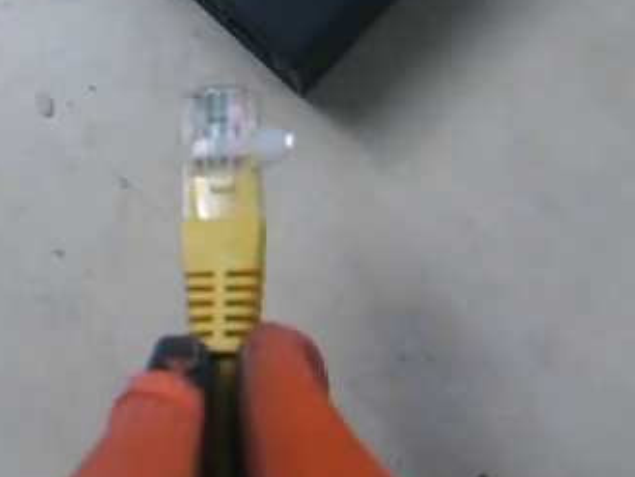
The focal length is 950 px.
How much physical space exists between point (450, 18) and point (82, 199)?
3.12 inches

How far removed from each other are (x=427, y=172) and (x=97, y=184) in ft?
0.208

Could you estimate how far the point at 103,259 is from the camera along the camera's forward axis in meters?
0.181

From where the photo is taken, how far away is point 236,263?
0.398 ft

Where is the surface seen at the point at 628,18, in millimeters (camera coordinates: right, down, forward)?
(58, -41, 181)

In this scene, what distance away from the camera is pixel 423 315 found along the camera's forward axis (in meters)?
0.178

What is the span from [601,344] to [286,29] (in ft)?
0.259

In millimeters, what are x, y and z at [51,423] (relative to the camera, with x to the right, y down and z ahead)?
(-50, 35, 179)

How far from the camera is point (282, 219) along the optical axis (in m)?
0.180

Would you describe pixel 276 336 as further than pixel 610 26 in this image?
No

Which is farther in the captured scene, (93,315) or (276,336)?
(93,315)

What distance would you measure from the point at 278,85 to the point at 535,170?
5.0 cm

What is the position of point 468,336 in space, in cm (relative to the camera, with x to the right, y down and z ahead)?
(2.7, 1.8, 17.8)

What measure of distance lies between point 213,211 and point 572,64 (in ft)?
0.291

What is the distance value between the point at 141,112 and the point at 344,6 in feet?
0.157

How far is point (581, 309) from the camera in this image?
0.178 m

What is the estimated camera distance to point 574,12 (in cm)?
18.1

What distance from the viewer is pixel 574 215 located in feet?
0.586

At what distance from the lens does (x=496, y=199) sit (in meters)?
0.179

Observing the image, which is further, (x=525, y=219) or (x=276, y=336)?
(x=525, y=219)

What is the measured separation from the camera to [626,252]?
178 mm
